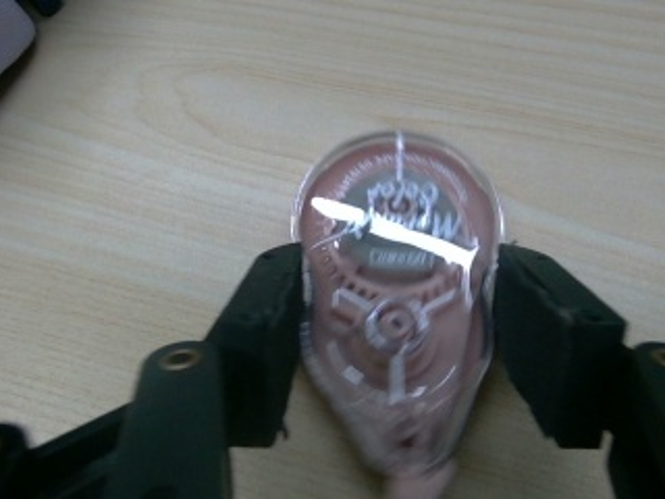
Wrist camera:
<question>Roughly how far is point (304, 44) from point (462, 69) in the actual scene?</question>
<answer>5.5cm</answer>
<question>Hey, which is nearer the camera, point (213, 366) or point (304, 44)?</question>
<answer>Point (213, 366)</answer>
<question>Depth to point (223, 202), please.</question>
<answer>12.9cm</answer>
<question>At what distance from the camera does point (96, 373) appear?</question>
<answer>11.0cm</answer>
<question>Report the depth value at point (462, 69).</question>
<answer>14.8cm</answer>
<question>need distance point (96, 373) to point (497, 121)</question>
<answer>13.1cm</answer>
